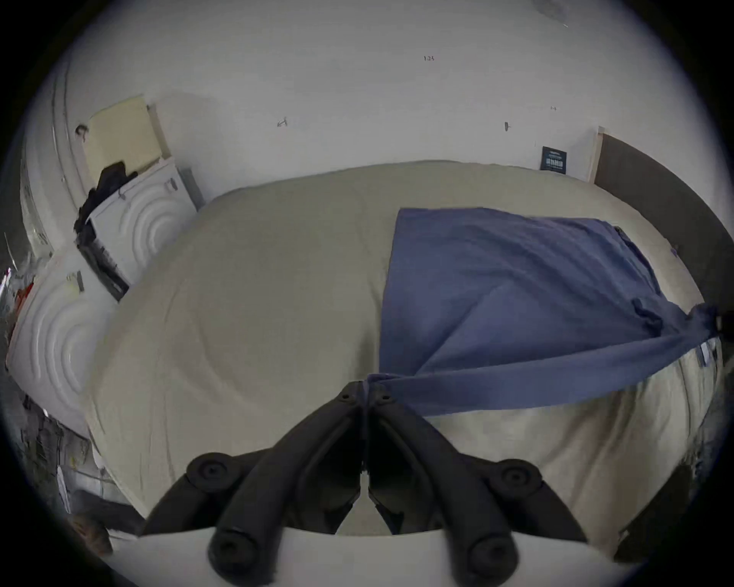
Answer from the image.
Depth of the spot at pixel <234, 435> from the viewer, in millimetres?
~174 mm

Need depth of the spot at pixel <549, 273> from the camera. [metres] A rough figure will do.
~0.23 m

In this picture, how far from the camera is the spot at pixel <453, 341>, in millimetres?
~202 mm

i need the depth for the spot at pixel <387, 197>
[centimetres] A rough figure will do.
~50 cm

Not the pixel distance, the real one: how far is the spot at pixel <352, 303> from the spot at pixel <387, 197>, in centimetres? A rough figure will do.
~34 cm

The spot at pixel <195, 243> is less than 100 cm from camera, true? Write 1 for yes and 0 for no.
1

